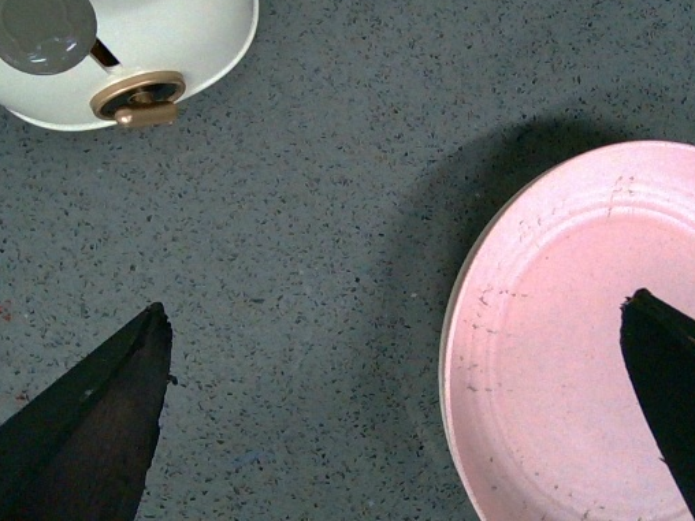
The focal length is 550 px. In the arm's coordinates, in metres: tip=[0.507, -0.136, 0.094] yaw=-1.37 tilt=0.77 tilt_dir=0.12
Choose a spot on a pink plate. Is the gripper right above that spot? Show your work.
Pink plate: pixel (547, 431)
Going straight down, the gripper lands at: (325, 326)
Error right in the image ≈ 0.112 m
Error up in the image ≈ -0.049 m
Image right, in the arm's axes = (cos(yaw), sin(yaw)) = (cos(-1.37), sin(-1.37)) = (0.199, -0.980)
Image up, in the arm's axes = (-sin(yaw), cos(yaw)) = (0.980, 0.199)
Move = error right × image right + error up × image up = 0.112 × (0.199, -0.980) + (-0.049) × (0.980, 0.199) = (-0.026, -0.120) m
Goal = tip + move = (0.507, -0.136) + (-0.026, -0.120) = (0.481, -0.256) m
Distance to move = √((-0.026)² + (-0.120)²) = 0.123 m
Lined up (within 0.02 m)? 0.123 ≥ 0.02, so no
